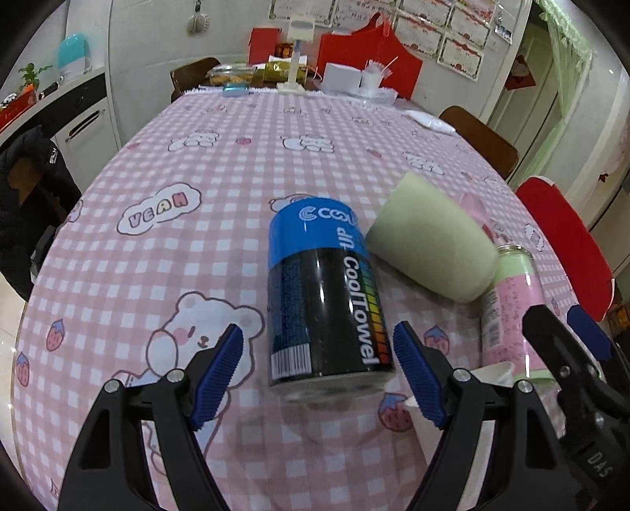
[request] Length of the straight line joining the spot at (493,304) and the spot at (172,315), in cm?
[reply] Straight line: 25 centimetres.
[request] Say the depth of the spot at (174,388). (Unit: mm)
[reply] Its depth is about 63 millimetres.
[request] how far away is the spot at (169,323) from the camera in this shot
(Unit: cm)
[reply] It's roughly 15 centimetres from the lens.
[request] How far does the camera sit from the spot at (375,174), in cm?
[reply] It's 31 centimetres away.
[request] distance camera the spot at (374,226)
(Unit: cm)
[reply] The spot at (374,226) sits about 17 centimetres away.
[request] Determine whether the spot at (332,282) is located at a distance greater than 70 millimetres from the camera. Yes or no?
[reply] Yes.
